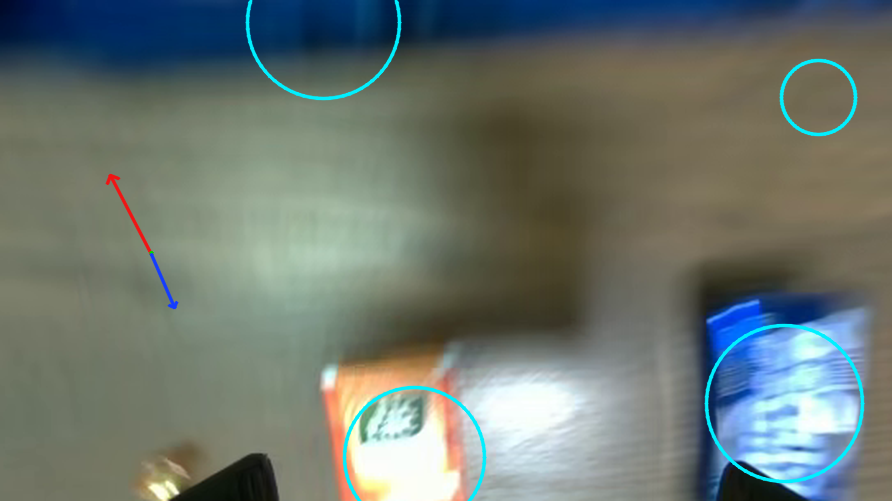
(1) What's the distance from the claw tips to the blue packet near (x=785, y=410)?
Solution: Approx. 0.106 metres
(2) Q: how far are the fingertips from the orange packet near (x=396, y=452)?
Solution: Approx. 0.080 metres
